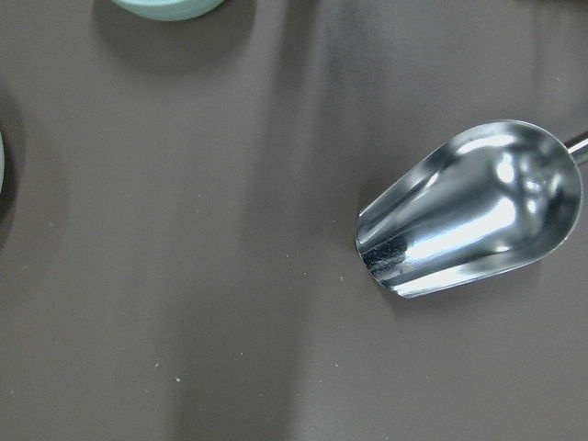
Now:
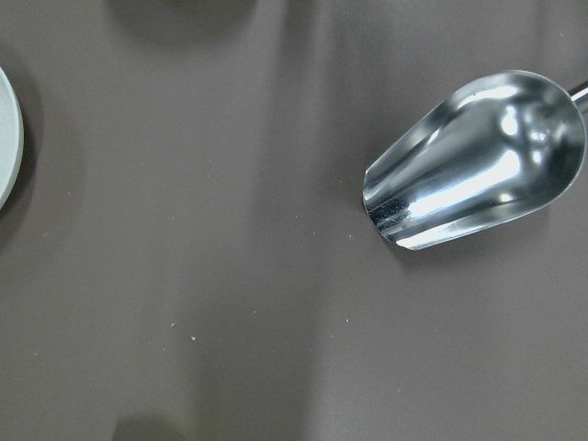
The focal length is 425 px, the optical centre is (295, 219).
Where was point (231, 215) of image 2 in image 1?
[220, 252]
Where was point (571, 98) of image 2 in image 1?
[568, 150]
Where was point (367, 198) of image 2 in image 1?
[361, 240]
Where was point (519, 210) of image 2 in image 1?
[514, 261]
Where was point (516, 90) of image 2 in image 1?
[513, 139]
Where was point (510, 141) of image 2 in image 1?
[506, 189]
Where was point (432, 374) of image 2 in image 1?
[421, 422]
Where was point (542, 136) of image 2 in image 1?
[538, 186]
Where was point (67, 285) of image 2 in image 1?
[46, 320]
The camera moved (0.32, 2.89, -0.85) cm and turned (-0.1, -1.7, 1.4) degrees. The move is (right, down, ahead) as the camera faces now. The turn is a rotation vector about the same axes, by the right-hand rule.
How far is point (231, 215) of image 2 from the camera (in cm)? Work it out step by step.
In image 1: (220, 252)
Lens distortion: small
Corrected for the turn = (220, 252) rotated by (0.1, 1.7, -1.4) degrees = (234, 253)
Parallax in y = 253 - 215 = 38 px
Pixels from centre = 253 - 219 = 34 px
Depth = (focal length * move down - pixels from centre * move ahead) / parallax = (425 * 2.89 - 34 * (-0.85)) / 38 = (1228.25 - (-28.9)) / 38 = 1257.15 / 38 = 33.1 cm
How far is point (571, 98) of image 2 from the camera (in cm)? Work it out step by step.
In image 1: (568, 150)
Lens distortion: small
Corrected for the turn = (568, 150) rotated by (0.1, 1.7, -1.4) degrees = (584, 141)
Parallax in y = 141 - 98 = 43 px
Pixels from centre = 141 - 219 = -78 px
Depth = (focal length * move down - pixels from centre * move ahead) / parallax = (425 * 2.89 - (-78) * (-0.85)) / 43 = (1228.25 - 66.3) / 43 = 1161.95 / 43 = 27.0 cm
